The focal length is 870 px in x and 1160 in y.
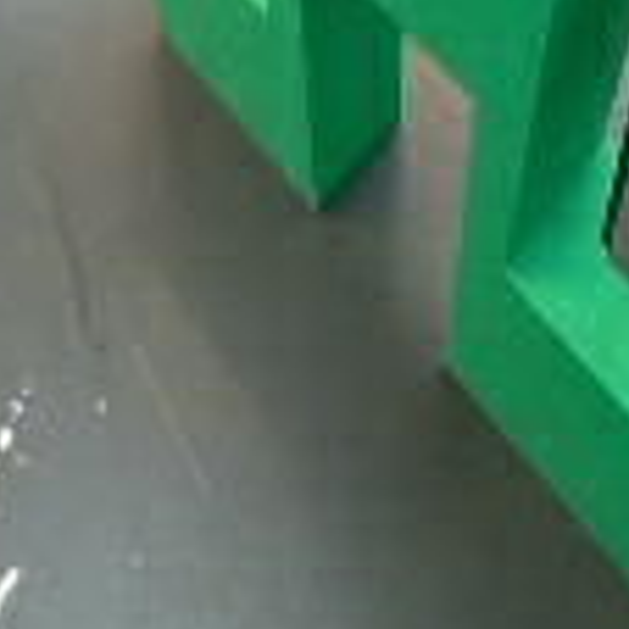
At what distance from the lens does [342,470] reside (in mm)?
184

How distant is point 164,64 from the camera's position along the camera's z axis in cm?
22.3

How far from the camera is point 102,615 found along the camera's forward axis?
0.583ft

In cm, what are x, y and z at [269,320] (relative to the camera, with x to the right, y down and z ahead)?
(-0.9, 0.1, 19.7)

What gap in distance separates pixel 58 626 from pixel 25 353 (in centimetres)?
4.6

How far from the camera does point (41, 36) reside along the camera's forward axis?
228mm

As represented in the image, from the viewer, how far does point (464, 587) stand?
174 millimetres

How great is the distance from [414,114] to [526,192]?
8.2 cm

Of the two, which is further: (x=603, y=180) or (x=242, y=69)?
(x=242, y=69)

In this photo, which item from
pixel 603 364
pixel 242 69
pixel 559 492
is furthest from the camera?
pixel 242 69

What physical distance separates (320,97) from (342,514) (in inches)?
2.56

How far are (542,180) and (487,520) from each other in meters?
0.063

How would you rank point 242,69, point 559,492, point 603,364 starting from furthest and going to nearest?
point 242,69, point 559,492, point 603,364

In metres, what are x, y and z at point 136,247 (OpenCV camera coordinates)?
(-0.041, -0.012, 0.205)

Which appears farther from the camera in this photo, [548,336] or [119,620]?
[119,620]

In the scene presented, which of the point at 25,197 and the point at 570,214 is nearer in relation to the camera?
the point at 570,214

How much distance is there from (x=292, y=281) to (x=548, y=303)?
70mm

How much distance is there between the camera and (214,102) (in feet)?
0.714

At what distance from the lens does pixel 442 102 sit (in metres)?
0.213

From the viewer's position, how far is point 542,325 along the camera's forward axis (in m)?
0.147

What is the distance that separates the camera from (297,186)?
0.674ft

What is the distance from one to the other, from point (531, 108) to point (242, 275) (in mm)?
96

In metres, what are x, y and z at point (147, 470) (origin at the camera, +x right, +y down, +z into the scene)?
(-0.034, 0.024, 0.187)
